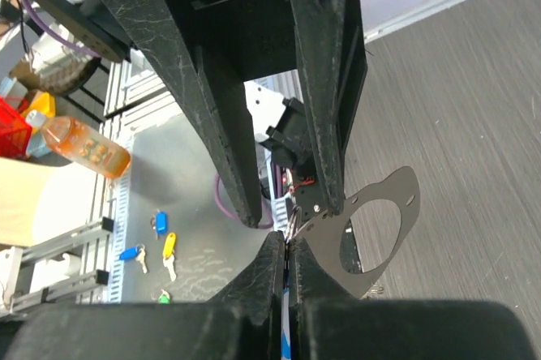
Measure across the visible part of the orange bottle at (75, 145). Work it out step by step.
Physical size ≈ 7.8 cm
Edge pixels: (68, 159), (87, 125)
Size in pixels = √((87 - 68)² + (159 - 125)²) = 39 px
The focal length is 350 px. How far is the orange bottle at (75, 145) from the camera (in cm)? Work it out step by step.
Distance from the camera = focal length · physical size / size in pixels = 350 · 7.8 / 39 = 70.0 cm
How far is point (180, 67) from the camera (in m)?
0.122
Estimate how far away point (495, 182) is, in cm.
47.8
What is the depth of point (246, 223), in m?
0.146
